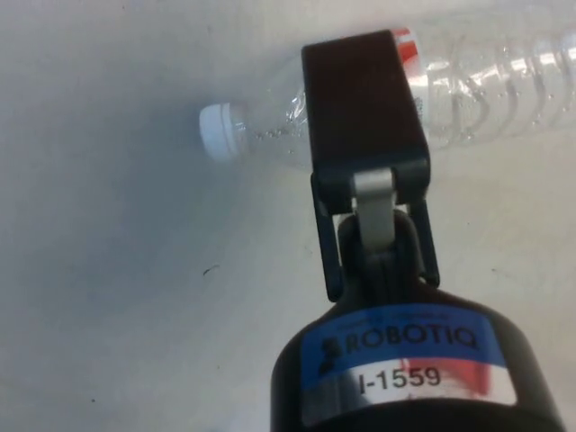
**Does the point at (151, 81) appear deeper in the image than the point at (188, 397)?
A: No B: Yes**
A

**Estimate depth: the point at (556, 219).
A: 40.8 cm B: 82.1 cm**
A

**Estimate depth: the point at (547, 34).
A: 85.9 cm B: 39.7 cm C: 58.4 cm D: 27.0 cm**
D

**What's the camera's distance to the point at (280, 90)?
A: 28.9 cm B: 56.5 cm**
A

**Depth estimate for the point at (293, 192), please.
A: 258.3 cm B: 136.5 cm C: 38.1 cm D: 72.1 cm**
C

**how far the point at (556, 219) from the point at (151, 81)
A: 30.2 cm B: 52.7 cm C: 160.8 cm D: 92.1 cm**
A

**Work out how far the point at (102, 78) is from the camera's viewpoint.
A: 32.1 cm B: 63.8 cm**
A

